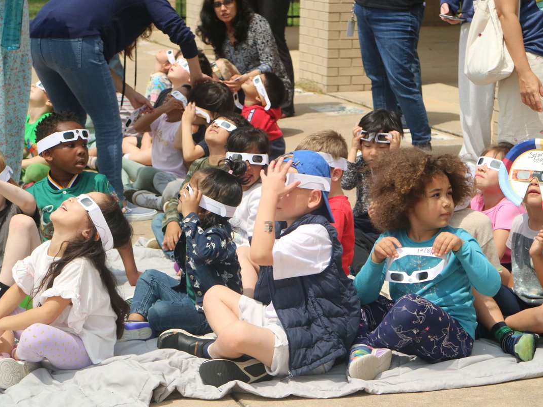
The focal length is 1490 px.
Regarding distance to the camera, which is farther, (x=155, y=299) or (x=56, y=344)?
(x=155, y=299)

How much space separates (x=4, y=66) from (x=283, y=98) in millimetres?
3526

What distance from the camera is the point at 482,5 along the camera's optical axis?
29.1 ft

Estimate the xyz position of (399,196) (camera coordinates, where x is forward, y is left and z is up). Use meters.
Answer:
(6.67, -0.57, 0.03)

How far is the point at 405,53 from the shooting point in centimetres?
1166

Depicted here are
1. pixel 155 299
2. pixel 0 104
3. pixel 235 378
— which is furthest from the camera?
pixel 0 104

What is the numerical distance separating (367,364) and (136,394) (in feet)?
3.25

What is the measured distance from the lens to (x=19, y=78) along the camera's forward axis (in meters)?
9.49

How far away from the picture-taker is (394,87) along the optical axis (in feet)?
38.8

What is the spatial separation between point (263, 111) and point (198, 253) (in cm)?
497

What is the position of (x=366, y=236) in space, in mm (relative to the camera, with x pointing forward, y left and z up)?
(8948, -570, -200)

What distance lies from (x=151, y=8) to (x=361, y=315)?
3.63 m

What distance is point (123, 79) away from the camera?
37.0 feet

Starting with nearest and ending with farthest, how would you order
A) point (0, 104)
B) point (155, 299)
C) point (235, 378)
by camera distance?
1. point (235, 378)
2. point (155, 299)
3. point (0, 104)

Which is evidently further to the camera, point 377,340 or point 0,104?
point 0,104

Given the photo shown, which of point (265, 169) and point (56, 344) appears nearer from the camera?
point (56, 344)

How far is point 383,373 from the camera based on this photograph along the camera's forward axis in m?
6.52

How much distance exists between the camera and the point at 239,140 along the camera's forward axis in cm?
913

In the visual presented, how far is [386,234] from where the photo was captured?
22.6 feet

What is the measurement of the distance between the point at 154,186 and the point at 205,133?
61.2 inches

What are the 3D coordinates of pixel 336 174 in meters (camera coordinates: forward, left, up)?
(8.42, -0.36, 0.17)

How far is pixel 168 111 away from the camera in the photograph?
12.2 meters

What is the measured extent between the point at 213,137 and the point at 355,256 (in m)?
1.71
